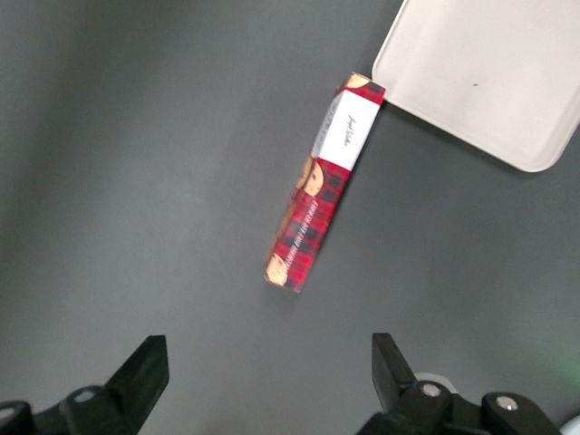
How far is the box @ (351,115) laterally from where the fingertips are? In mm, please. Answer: 73 mm right
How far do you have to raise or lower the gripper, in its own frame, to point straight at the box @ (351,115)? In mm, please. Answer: 127 mm up
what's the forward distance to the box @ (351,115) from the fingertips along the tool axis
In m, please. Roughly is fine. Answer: 0.22 m
